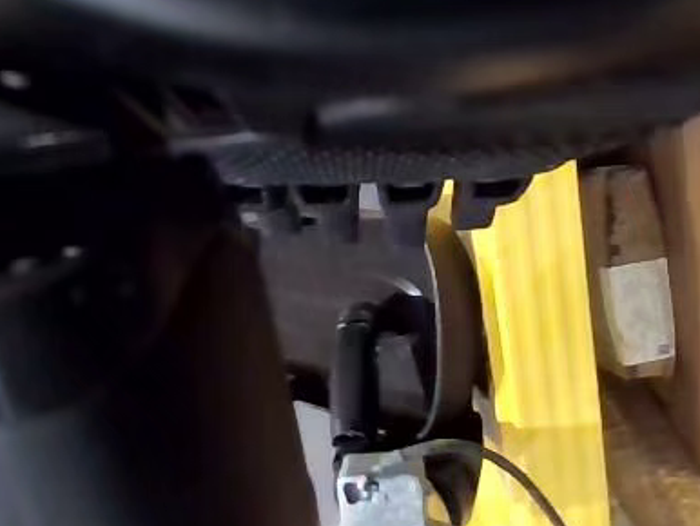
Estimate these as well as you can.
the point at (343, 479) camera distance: 24.1 centimeters.
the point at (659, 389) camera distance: 50.7 centimeters.
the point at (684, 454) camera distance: 50.2 centimeters.
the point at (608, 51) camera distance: 5.9 centimeters.
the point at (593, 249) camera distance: 46.0 centimeters.
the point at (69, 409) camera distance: 5.0 centimeters.
